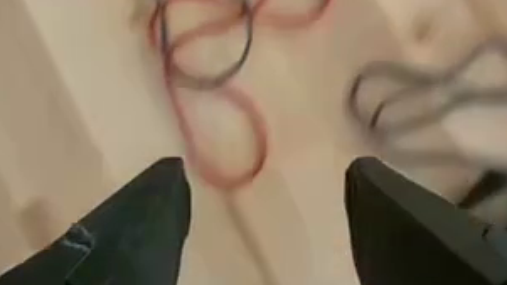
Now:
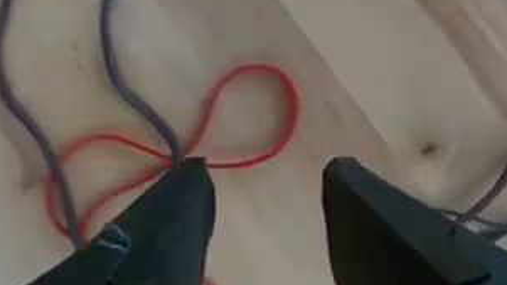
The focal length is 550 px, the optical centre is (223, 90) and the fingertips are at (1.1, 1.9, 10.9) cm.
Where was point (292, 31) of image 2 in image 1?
out of view
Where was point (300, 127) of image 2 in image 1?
[332, 6]
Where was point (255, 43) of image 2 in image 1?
out of view
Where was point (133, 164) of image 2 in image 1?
[213, 15]
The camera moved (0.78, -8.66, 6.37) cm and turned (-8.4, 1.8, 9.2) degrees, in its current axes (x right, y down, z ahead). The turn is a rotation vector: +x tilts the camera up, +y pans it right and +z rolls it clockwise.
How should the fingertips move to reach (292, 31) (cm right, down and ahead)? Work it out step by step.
In image 1: out of view, so can't triangulate
Estimated depth ≈ 16.0 cm
Right of the camera = (x - centre x) · depth / focal length = (292 - 223) · 16.0 / 550 = 2.0 cm
Down from the camera = (y - centre y) · depth / focal length = (31 - 90) · 16.0 / 550 = -1.7 cm
Offset = (right, down, depth) - fingertips = (2.0, -1.7, 16.0) - (1.1, 1.9, 10.9) = (0.9, -3.6, 5.1) cm
Would closing now pinch that exact spot? no
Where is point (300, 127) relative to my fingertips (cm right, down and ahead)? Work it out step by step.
In image 1: (332, 6)
Lens distortion: small
Corrected for the turn = (332, 6) rotated by (8.4, -1.8, -9.2) degrees = (296, -94)
Shift in y = -94 - 127 = -221 px
Pixels from centre = -94 - 90 = -184 px
Depth = (focal length · move down - pixels from centre · move ahead) / shift = (550 · (-8.66) - (-184) · 6.37) / (-221) = (-4763 - (-1172.08)) / (-221) = -3590.92 / (-221) = 16.2 cm
Right of the camera = (x - centre x) · depth / focal length = (300 - 223) · 16.2 / 550 = 2.3 cm
Down from the camera = (y - centre y) · depth / focal length = (127 - 90) · 16.2 / 550 = 1.1 cm
Offset = (right, down, depth) - fingertips = (2.3, 1.1, 16.2) - (1.1, 1.9, 10.9) = (1.2, -0.8, 5.3) cm
Would closing now pinch that exact spot? no
